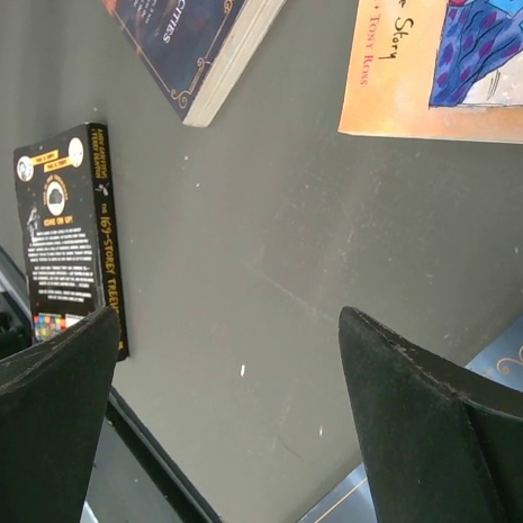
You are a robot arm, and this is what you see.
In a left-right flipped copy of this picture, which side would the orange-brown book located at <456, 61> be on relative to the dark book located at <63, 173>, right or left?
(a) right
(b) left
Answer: (b)
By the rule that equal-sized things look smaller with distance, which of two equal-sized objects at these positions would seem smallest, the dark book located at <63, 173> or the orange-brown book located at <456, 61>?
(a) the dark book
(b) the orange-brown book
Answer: (a)
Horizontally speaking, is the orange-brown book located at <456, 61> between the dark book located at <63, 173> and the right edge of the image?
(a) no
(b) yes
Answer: (b)
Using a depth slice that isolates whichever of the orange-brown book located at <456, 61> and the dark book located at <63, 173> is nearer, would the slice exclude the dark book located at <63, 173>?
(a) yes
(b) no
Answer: (a)
